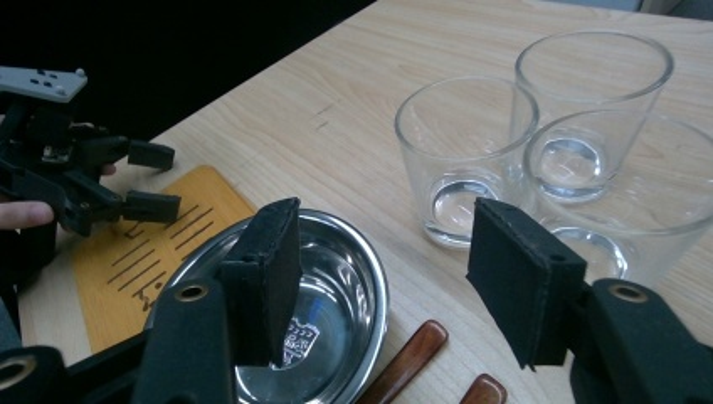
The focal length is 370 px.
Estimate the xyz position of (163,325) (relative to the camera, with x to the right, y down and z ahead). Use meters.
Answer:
(-0.032, 0.021, 0.060)

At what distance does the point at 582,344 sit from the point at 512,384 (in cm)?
13.3

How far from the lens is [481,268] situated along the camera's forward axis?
0.098 m

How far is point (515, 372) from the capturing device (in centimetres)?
18.3

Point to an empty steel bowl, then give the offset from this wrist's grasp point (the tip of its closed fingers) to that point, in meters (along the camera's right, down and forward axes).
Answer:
[337, 285], offset (-0.020, 0.047, 0.122)

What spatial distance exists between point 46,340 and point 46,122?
15.9 cm

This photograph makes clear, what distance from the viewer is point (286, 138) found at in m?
0.362

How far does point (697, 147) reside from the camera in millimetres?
149

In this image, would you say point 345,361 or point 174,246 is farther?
point 174,246

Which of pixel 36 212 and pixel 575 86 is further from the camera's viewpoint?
pixel 36 212

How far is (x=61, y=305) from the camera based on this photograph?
0.923ft

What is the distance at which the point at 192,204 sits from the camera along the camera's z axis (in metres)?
0.317

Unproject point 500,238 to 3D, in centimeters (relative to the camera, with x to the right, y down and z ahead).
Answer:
(3.5, 0.9, 8.8)

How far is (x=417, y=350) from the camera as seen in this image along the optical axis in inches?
7.68

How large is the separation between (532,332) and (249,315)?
0.058 metres

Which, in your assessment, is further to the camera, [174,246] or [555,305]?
[174,246]

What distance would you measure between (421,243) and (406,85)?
0.195m

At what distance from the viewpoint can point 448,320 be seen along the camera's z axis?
0.208 meters

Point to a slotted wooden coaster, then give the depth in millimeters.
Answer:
(143,244), 299 millimeters
